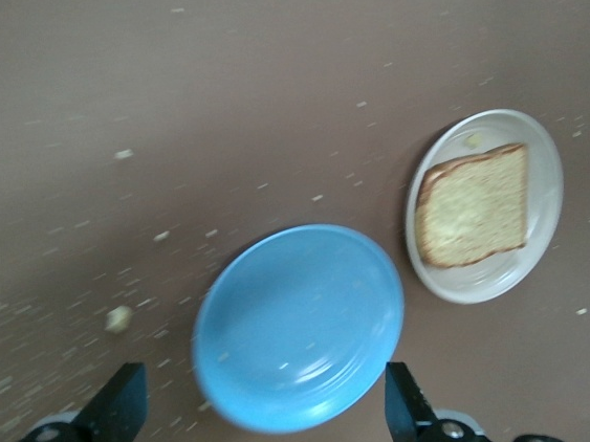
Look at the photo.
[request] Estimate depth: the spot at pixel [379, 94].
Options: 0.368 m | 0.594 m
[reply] 0.368 m
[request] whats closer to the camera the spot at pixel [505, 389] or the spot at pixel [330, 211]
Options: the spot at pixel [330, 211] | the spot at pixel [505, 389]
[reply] the spot at pixel [330, 211]
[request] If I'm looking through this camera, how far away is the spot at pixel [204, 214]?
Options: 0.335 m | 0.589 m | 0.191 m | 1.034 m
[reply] 0.335 m
